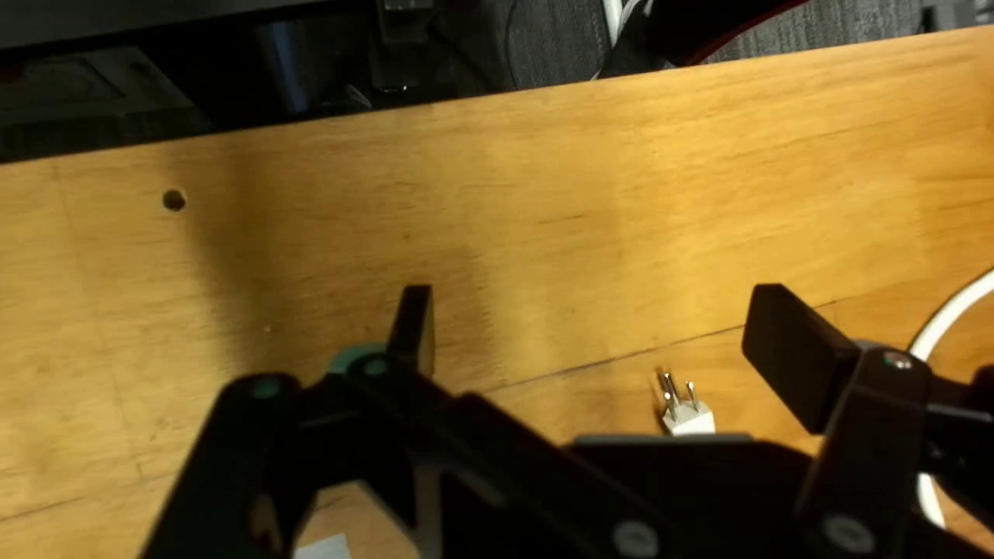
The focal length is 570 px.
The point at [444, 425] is 19.2 centimetres above the table.
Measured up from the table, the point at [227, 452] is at 18.6 centimetres.
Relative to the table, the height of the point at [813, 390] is 16.6 centimetres.
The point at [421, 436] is 18.9 centimetres above the table.
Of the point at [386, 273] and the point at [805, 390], the point at [805, 390] is higher.
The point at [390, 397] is 17.8 centimetres above the table.
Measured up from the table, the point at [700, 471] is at 19.9 centimetres.
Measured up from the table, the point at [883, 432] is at 20.7 centimetres.
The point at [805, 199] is 0.0 centimetres above the table.
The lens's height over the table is 27.7 centimetres.
